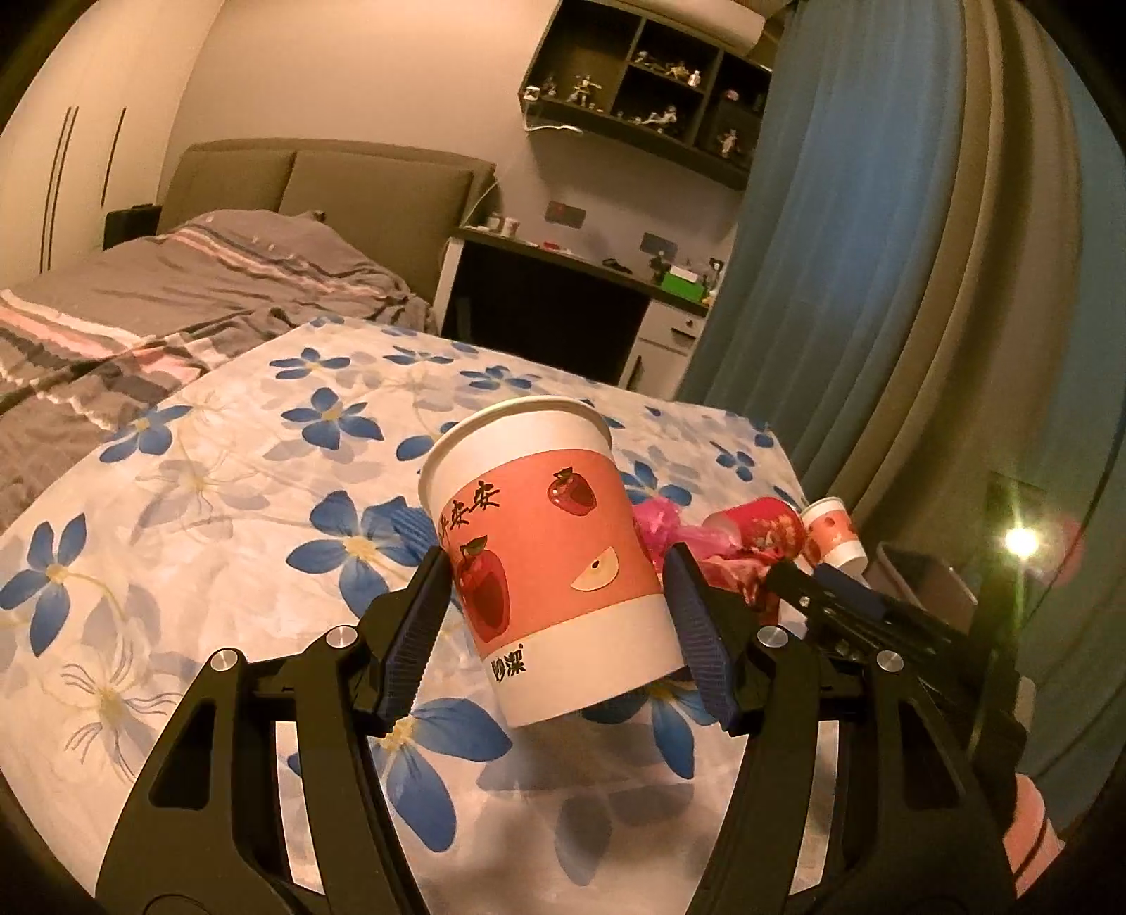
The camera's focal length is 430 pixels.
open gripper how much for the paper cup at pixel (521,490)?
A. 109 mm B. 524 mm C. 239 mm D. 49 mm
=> D.
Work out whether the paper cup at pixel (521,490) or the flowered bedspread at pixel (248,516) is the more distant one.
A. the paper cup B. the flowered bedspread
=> B.
